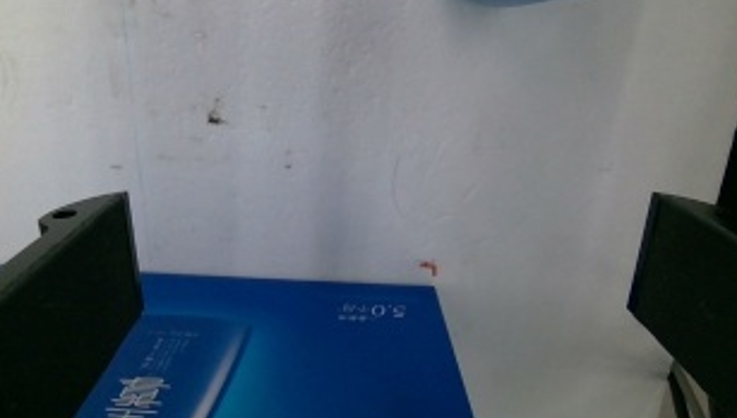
Measure how far pixel (301, 114) and pixel (68, 20) are from each other. Measure in cm.
Looks like 11.7 centimeters.
Which is the closer of the two, pixel (421, 176) or the box seen at (310, 392)?
It looks like the box seen at (310, 392) is nearer.
From the camera, how far is pixel (68, 20) (cm)?
Around 23.3 centimeters.
